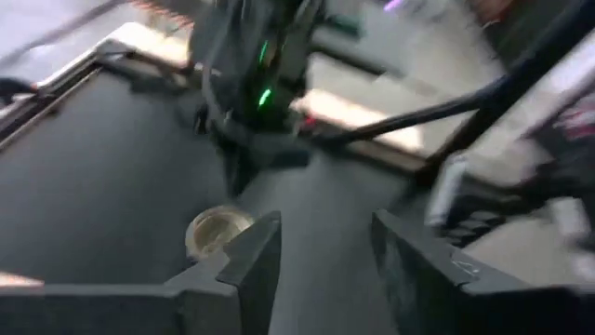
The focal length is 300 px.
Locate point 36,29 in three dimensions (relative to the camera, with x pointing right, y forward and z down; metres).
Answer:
(-1.619, 1.836, -0.867)

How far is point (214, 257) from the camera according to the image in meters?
0.070

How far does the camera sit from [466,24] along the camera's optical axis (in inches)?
152.05

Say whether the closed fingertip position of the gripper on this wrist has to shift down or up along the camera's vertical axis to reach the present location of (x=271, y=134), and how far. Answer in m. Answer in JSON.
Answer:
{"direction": "up", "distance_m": 0.060}

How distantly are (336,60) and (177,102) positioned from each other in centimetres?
45.4

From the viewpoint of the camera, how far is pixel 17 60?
1644 millimetres

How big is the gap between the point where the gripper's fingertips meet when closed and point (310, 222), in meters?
0.421

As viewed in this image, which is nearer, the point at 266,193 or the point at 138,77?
the point at 266,193

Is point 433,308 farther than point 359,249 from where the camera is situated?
No

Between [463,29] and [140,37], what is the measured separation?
433.4 cm

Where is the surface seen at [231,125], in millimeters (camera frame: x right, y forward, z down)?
(-74, 326, -49)

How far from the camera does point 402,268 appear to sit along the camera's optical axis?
0.081m

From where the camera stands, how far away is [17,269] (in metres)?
0.356

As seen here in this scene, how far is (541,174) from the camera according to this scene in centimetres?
65.2

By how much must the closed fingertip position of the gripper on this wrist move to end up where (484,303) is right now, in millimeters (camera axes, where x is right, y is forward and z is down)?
(21, -59, 4)

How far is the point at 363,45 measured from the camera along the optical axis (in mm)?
888

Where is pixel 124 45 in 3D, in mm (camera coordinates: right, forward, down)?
(-375, 636, -267)

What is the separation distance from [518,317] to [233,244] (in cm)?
6.0

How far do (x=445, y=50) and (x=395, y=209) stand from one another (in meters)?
3.520

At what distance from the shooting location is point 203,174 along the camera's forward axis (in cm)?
51.9

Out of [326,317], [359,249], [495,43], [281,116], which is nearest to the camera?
[281,116]

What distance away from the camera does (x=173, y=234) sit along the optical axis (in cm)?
43.9

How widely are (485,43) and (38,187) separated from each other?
14.160ft

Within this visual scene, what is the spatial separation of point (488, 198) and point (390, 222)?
0.738 m

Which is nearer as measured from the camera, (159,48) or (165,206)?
(165,206)

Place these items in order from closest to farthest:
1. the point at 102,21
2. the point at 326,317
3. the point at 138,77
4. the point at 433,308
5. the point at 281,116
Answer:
the point at 433,308 < the point at 281,116 < the point at 326,317 < the point at 138,77 < the point at 102,21

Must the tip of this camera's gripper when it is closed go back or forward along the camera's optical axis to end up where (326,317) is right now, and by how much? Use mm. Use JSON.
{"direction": "forward", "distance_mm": 322}
